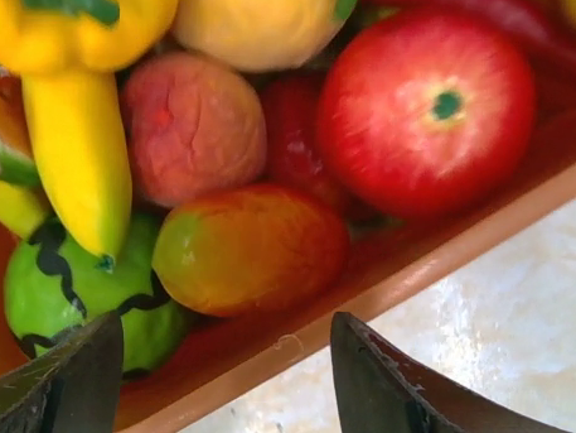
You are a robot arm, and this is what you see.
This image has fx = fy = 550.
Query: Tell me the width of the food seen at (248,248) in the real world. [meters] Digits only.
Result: 0.045
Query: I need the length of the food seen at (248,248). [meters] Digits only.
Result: 0.077
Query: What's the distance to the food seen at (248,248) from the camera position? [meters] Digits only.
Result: 0.185
